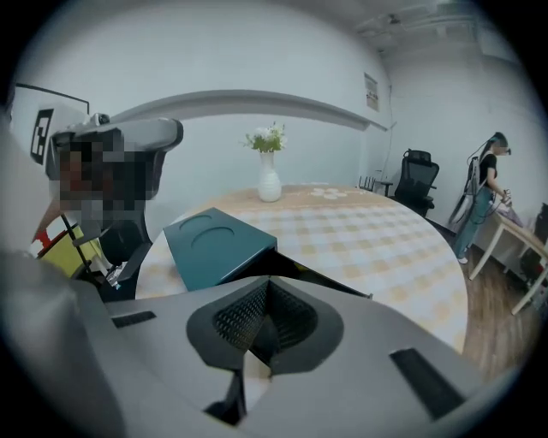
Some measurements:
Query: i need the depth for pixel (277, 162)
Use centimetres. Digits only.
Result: 127.2
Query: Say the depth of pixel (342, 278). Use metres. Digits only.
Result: 0.201
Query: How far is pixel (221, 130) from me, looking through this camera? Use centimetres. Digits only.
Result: 92.4
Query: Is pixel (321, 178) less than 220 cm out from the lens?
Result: yes
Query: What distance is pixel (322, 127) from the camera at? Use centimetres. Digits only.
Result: 130.1
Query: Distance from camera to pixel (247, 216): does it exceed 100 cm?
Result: no
